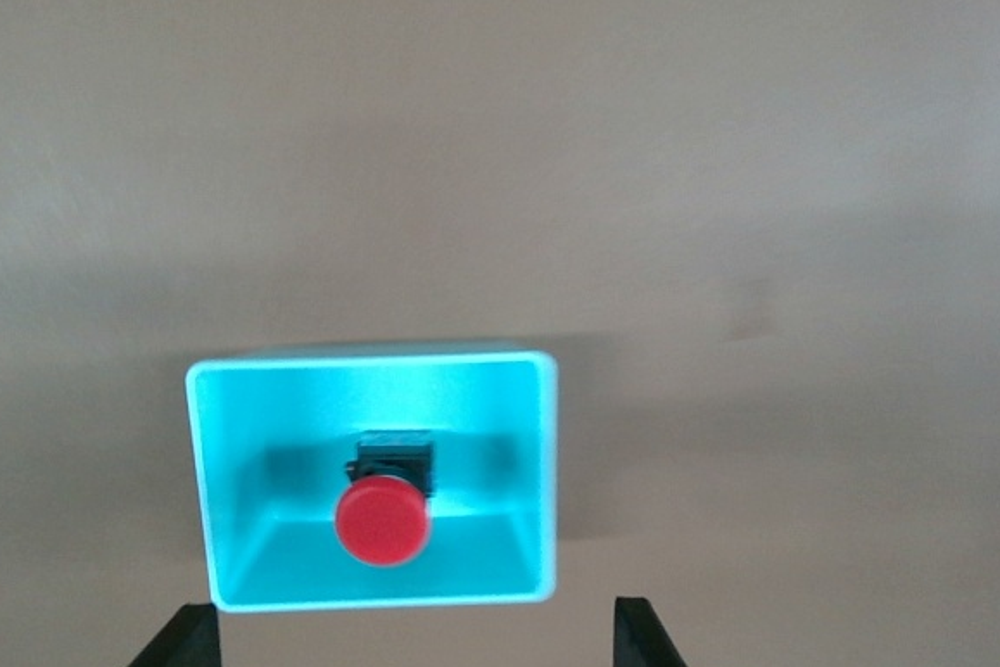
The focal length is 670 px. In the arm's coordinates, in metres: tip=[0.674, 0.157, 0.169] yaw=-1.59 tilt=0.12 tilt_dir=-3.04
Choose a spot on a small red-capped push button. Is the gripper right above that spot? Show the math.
Small red-capped push button: at (380, 522)
Spot straight below the gripper: (436, 415)
Gap right in the picture ≈ -0.021 m
Gap up in the picture ≈ -0.020 m
Picture right, in the arm's axes = (cos(yaw), sin(yaw)) = (cos(-1.59), sin(-1.59)) = (-0.019, -1.000)
Picture up, in the arm's axes = (-sin(yaw), cos(yaw)) = (1.000, -0.019)
Move = gap right × picture right + gap up × picture up = -0.021 × (-0.019, -1.000) + (-0.020) × (1.000, -0.019) = (-0.020, 0.021) m
New position = tip + move = (0.674, 0.157) + (-0.020, 0.021) = (0.654, 0.178) m
Distance to move = √((-0.020)² + 0.021²) = 0.029 m
Lined up (within 0.02 m)? 0.029 ≥ 0.02, so no
